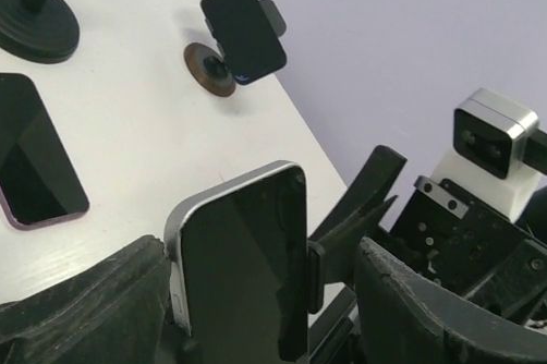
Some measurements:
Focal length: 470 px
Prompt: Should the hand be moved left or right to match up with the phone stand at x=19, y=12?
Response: left

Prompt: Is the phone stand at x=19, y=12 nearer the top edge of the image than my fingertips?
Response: yes

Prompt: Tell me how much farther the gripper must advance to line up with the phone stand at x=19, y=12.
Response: approximately 34.3 cm

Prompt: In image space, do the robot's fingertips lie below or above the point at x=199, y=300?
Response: above

